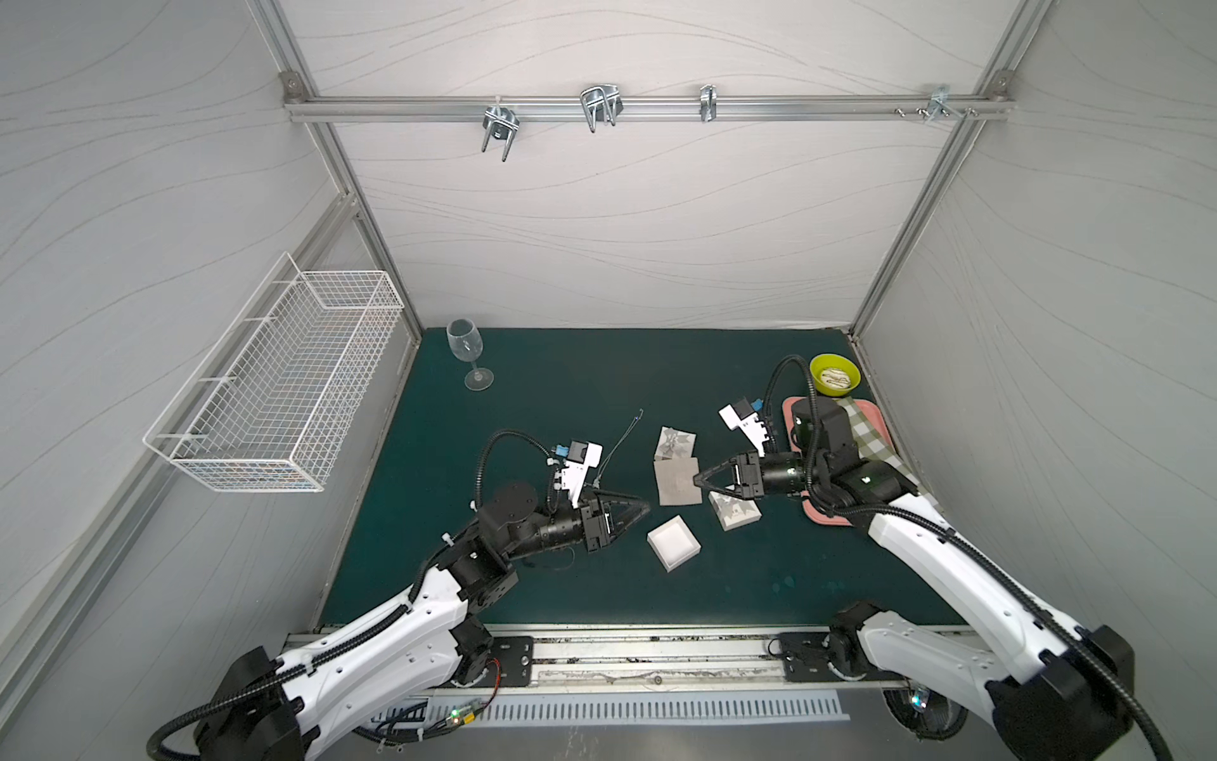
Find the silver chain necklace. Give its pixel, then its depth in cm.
(613, 450), 101.2 cm
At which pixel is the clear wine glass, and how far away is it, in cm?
(464, 336), 98.8 cm
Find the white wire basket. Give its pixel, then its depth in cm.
(275, 400), 70.1 cm
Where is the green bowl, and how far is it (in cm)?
(832, 375), 110.8 cm
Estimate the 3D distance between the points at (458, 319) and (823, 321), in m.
0.951
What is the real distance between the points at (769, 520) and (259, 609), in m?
0.871
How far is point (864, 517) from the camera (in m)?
0.546
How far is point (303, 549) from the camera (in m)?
0.818
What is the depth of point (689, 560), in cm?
85.8
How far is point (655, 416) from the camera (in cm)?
107.3
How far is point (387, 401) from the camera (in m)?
1.147
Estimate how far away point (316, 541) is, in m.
0.854
